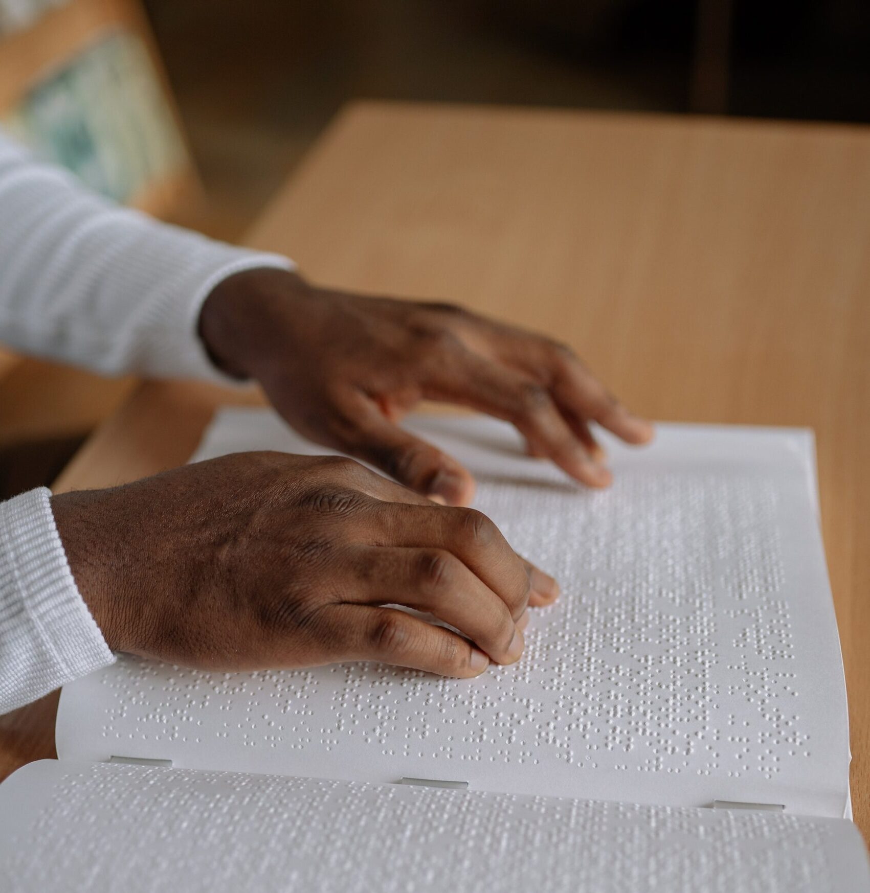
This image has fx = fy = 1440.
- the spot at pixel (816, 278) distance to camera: 0.750 meters
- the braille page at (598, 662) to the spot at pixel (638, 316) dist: 0.260 meters
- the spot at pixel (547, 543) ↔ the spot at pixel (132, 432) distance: 0.220 meters
